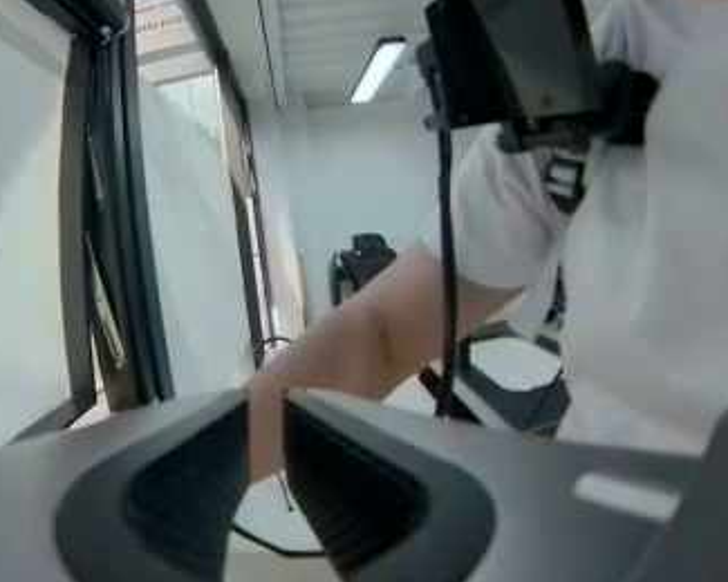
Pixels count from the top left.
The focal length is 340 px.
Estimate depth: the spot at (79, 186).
The camera is 15.4 in from the spot at (79, 186).
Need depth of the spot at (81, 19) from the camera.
The depth is 12.1 in.
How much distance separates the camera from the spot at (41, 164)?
12.8 in.
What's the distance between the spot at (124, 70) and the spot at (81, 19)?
It comes to 4.9 in.
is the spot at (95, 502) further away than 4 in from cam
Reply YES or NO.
NO.
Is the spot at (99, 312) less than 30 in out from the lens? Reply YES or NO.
YES.
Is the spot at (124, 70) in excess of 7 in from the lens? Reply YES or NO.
YES.
